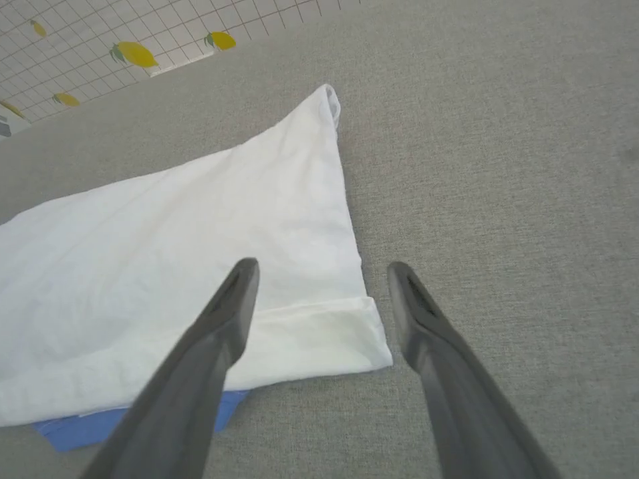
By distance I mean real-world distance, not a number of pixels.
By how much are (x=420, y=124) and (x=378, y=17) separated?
0.17m

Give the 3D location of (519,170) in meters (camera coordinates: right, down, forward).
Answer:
(0.121, -0.042, 0.202)

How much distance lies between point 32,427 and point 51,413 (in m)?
0.05

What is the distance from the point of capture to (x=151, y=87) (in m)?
0.40

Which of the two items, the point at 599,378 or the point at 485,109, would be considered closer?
the point at 599,378

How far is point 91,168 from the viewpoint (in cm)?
35.2

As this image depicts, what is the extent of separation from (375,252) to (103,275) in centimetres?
19.8

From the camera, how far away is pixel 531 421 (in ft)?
0.48

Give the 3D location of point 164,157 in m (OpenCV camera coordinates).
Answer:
(-0.150, -0.079, 0.312)

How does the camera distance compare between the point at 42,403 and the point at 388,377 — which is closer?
the point at 388,377

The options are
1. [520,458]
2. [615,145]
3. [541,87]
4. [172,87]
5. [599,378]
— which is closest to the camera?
[520,458]

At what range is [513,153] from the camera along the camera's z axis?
0.684ft

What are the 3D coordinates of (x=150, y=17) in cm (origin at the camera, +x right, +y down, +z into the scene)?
(-43.9, -57.6, 81.9)

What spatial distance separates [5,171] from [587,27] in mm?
688

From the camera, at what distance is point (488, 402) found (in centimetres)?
6.3

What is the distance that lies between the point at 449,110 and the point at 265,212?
0.497ft

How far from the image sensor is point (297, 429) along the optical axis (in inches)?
6.95

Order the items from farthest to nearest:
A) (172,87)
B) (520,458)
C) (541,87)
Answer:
(172,87) → (541,87) → (520,458)

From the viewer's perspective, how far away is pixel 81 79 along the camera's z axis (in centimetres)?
98.2

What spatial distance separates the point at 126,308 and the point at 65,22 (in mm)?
1028

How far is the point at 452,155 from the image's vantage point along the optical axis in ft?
0.72

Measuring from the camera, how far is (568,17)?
258 mm

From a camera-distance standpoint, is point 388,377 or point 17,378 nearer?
point 388,377
